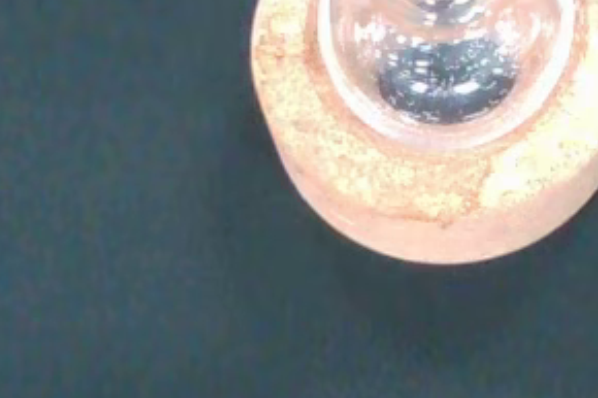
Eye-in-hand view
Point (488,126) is 3.0 cm above the tabletop.
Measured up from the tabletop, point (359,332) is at 0.0 cm.
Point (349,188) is 2.8 cm above the tabletop.
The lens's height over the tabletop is 25.9 cm.
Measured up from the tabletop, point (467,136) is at 3.0 cm.
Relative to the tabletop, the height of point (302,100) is 3.0 cm.
